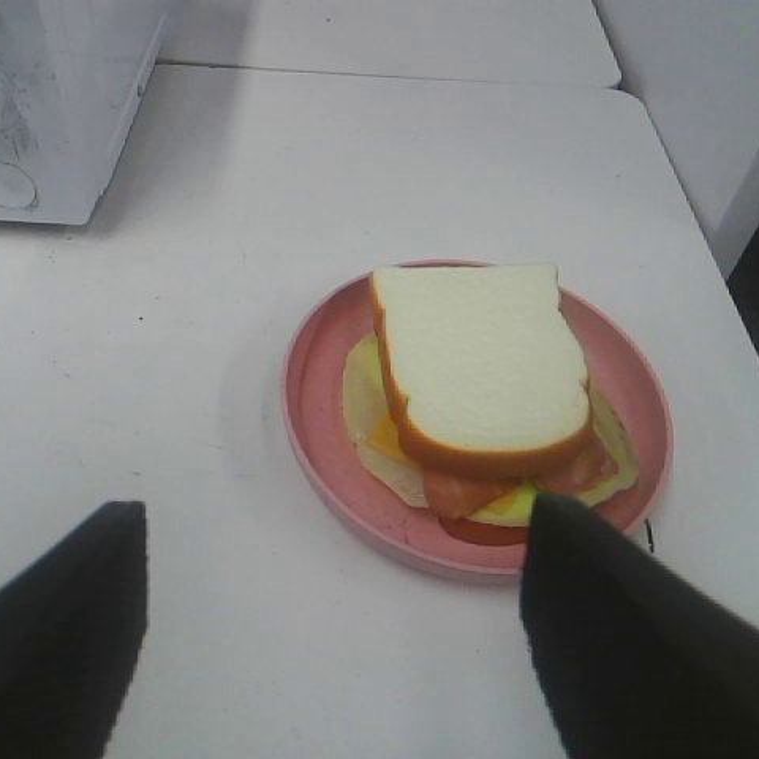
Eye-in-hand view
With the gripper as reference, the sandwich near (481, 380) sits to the right.
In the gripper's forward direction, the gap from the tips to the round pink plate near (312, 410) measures 29 cm.
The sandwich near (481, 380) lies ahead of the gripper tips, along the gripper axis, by 25 cm.
